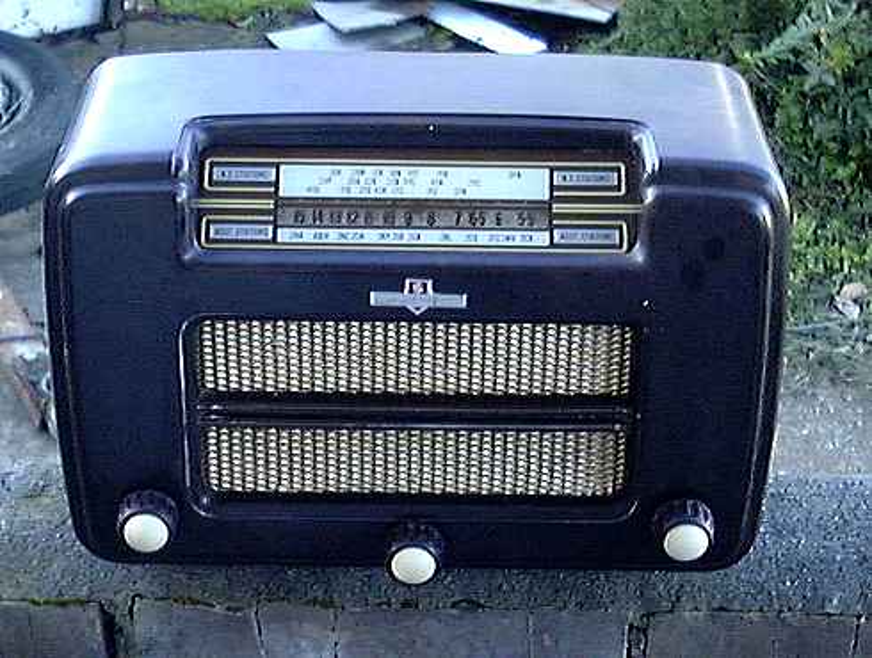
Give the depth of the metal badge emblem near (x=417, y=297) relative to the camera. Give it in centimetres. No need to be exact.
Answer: 117 centimeters.
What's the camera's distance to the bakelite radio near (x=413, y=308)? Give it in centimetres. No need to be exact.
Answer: 117 centimeters.
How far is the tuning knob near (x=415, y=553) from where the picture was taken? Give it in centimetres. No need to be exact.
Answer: 123 centimeters.
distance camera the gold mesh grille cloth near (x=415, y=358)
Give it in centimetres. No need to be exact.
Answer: 120 centimeters.
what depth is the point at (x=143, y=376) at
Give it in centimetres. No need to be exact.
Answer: 120 centimeters.
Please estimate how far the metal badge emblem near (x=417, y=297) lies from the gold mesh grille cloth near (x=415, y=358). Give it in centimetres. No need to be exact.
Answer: 4 centimeters.
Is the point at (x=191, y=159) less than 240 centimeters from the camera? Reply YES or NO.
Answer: YES.
